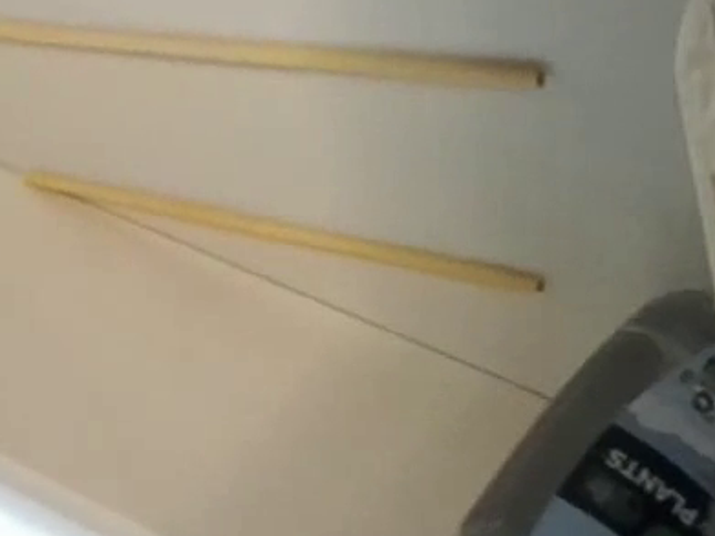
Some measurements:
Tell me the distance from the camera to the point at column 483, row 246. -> Approx. 39.3 cm.
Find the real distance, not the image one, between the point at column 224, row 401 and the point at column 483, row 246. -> Approx. 11.0 cm.
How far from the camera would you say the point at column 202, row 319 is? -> Approx. 46.9 cm.
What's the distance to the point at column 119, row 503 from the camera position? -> Approx. 42.9 cm.
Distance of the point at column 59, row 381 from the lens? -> Approx. 46.1 cm.
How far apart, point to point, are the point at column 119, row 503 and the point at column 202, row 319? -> Approx. 7.2 cm.
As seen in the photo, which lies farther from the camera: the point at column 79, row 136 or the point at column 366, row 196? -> The point at column 79, row 136.
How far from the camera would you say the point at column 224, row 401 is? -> Approx. 44.8 cm.
